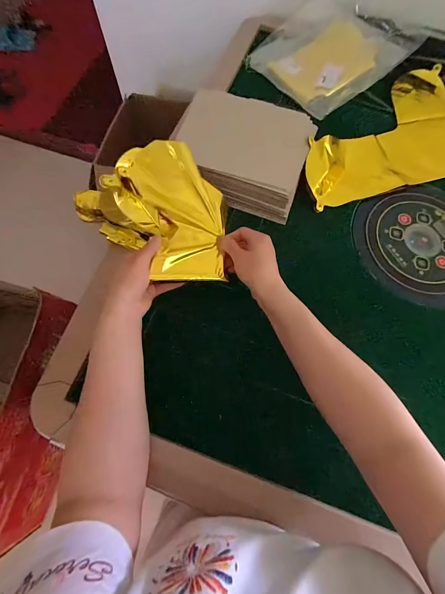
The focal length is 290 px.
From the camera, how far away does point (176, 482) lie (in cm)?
36.6

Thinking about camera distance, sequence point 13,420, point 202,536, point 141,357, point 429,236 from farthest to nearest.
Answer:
point 429,236, point 13,420, point 141,357, point 202,536

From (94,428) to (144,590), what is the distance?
0.140m

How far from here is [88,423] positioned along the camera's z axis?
30.9cm

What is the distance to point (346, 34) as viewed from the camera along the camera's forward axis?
586 millimetres

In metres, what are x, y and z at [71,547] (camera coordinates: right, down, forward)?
(-0.118, 0.195, 0.236)

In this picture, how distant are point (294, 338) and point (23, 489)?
0.505 meters

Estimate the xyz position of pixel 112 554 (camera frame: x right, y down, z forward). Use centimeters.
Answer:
(-8.9, 20.8, 24.6)

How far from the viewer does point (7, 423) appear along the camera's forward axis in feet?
1.356

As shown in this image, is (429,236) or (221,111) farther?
(221,111)

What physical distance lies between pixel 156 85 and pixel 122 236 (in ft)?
3.157

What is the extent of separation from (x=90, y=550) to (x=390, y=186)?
631 mm

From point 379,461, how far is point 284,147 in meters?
0.670

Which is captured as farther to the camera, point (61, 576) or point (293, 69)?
point (293, 69)

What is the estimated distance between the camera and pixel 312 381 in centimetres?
35.4

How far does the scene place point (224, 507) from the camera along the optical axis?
36.5 cm

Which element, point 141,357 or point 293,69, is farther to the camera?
point 293,69

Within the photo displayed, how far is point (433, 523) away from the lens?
260 millimetres

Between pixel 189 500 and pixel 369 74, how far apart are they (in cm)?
80.4

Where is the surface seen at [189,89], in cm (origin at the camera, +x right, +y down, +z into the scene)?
(-12.8, -81.9, 111.6)

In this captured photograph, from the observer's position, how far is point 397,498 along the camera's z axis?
28.3 centimetres

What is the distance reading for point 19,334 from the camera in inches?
17.95

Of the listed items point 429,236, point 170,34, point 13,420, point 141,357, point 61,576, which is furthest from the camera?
point 170,34
